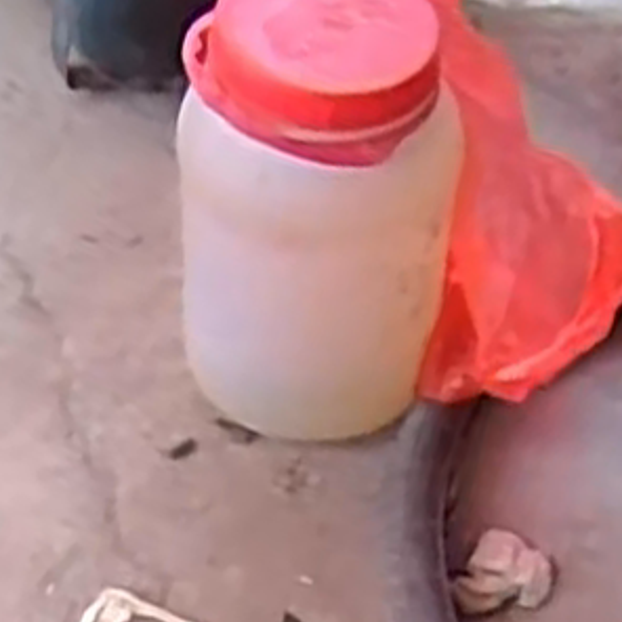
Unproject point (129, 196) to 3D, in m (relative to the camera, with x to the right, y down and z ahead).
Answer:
(-0.141, -0.088, 1.181)

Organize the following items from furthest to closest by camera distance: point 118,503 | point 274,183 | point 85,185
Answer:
point 85,185 → point 118,503 → point 274,183

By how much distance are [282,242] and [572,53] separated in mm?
467

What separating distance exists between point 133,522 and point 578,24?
23.27 inches

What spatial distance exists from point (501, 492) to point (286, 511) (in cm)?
14.8

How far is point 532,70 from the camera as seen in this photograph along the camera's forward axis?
1283 mm

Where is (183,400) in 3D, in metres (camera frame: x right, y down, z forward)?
(-0.087, 0.061, 1.031)

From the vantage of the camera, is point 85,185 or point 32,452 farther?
point 85,185

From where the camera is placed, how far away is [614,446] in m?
1.022

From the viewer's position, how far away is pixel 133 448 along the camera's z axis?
99.6 cm

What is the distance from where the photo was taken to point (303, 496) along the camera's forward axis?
0.971 meters

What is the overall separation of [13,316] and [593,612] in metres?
0.446

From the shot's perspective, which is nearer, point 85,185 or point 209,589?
point 209,589

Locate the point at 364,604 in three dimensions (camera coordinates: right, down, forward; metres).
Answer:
(0.032, 0.178, 0.912)

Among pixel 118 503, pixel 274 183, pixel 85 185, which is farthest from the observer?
pixel 85 185

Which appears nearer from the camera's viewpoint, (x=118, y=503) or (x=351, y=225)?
(x=351, y=225)

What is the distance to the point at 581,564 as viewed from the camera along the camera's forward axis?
0.956 m

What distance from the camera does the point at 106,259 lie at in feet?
3.704

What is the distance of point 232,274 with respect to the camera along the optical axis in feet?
3.058

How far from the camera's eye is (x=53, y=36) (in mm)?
1217

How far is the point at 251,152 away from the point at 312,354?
157 mm

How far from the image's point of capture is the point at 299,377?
0.971m

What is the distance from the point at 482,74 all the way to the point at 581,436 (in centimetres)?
26.3
